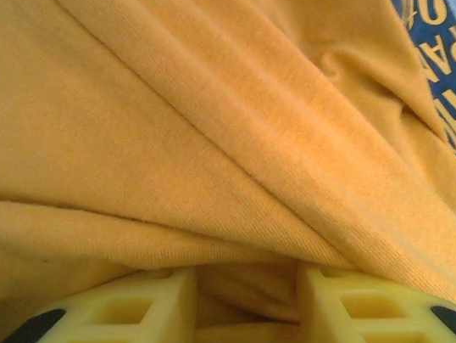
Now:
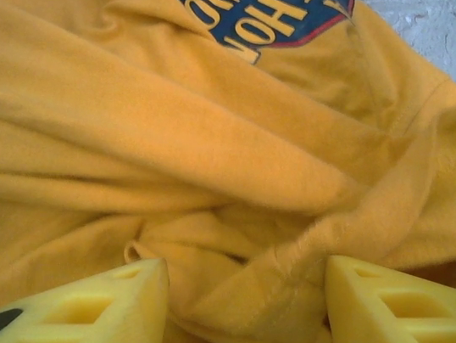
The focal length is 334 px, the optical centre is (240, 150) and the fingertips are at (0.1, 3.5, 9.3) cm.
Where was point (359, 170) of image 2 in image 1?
out of view
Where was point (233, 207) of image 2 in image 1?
out of view
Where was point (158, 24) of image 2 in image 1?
[392, 101]
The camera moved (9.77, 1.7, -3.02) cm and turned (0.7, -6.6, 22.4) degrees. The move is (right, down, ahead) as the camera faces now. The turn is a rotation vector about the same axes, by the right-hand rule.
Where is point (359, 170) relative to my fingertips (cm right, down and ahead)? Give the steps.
In image 1: out of view, so can't triangulate
Depth ≈ 12.5 cm
Right of the camera = (x - centre x) * depth / focal length = (359 - 240) * 12.5 / 334 = 4.5 cm
Down from the camera = (y - centre y) * depth / focal length = (170 - 150) * 12.5 / 334 = 0.7 cm
From the fingertips = (right, down, depth) - fingertips = (4.5, 0.7, 12.5) - (0.1, 3.5, 9.3) = (4.4, -2.8, 3.2) cm
Between the fingers? no
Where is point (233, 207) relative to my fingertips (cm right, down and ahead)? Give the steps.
In image 1: out of view, so can't triangulate
Depth ≈ 11.8 cm
Right of the camera = (x - centre x) * depth / focal length = (233 - 240) * 11.8 / 334 = -0.2 cm
Down from the camera = (y - centre y) * depth / focal length = (207 - 150) * 11.8 / 334 = 2.0 cm
From the fingertips = (right, down, depth) - fingertips = (-0.2, 2.0, 11.8) - (0.1, 3.5, 9.3) = (-0.3, -1.5, 2.5) cm
Between the fingers? no
